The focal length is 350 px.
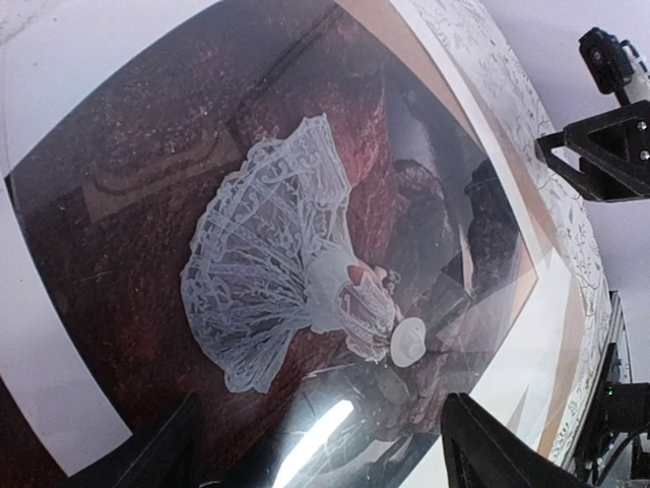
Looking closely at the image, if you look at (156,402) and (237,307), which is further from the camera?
(237,307)

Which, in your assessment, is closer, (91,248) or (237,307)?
(91,248)

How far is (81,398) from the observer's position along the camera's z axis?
8.1cm

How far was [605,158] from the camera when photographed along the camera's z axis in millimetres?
171

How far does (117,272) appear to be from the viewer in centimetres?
9.5

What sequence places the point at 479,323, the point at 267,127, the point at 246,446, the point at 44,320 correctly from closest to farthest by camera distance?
the point at 44,320 < the point at 246,446 < the point at 267,127 < the point at 479,323

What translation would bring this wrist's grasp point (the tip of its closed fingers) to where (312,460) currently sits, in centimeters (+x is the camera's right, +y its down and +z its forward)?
(-0.4, 3.2, 2.0)

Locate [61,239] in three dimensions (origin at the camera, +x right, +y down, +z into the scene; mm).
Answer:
(-81, 0, 87)

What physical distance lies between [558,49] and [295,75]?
0.44 m

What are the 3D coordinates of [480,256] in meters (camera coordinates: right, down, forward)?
(0.097, 0.011, 0.196)

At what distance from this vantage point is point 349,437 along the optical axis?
12.4 cm

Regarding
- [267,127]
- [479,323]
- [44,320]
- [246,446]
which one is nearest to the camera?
[44,320]

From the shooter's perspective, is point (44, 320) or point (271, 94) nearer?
point (44, 320)

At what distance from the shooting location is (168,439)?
0.227 feet

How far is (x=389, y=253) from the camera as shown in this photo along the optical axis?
0.16 m

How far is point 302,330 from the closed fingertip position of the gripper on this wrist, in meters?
0.04

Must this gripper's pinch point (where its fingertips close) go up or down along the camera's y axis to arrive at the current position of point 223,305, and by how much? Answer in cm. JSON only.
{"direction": "up", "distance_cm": 3.0}

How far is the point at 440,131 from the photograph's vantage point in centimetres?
20.3

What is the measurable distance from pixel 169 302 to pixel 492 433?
0.10 meters

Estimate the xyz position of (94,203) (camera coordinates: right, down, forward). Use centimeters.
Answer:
(-7.3, -1.1, 9.5)

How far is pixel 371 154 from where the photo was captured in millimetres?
165

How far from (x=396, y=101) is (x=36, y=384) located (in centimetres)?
21.4

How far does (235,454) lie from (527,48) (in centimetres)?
54.9

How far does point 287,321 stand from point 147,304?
0.162 ft

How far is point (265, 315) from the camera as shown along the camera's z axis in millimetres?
118

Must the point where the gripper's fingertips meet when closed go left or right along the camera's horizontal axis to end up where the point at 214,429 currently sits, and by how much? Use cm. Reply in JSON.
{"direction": "left", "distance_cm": 3.6}

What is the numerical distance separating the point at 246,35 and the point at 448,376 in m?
0.20
